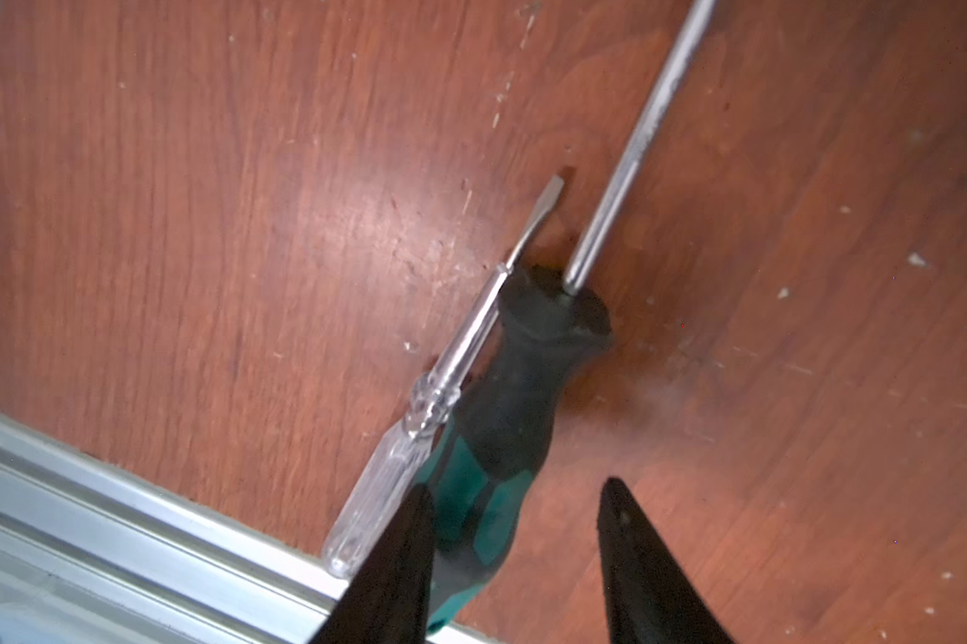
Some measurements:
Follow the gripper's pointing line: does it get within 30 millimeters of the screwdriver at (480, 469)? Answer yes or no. yes
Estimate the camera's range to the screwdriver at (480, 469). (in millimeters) 96 millimeters
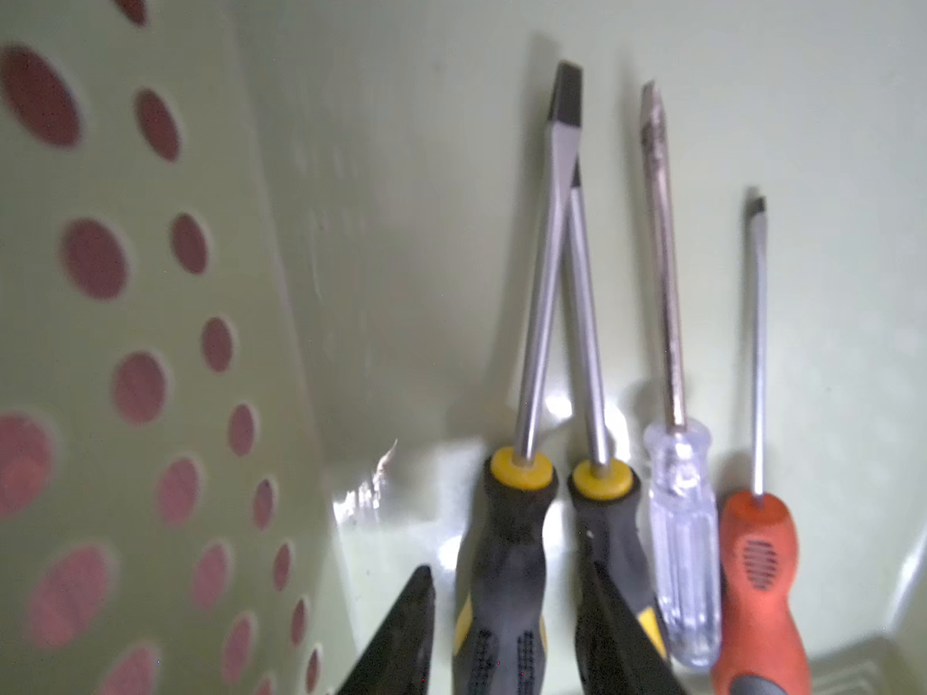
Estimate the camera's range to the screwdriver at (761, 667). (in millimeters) 111 millimeters
